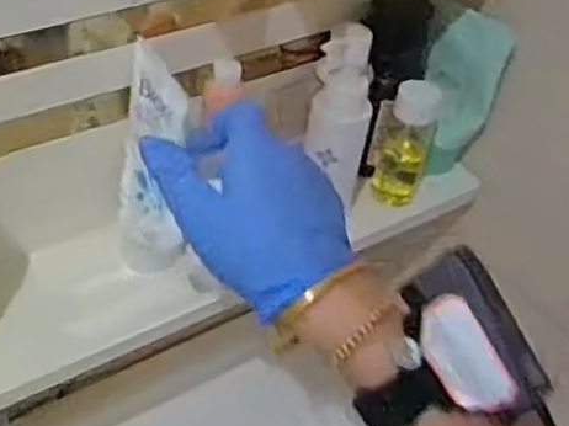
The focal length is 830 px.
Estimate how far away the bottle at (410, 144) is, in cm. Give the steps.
Edges: (418, 79), (386, 207)
Actual size: about 9.5 cm
Apparent size = sqrt((418 - 386)^2 + (207 - 79)^2) = 132 px
Distance = focal length * actual size / apparent size = 830 * 9.5 / 132 = 59.7 cm
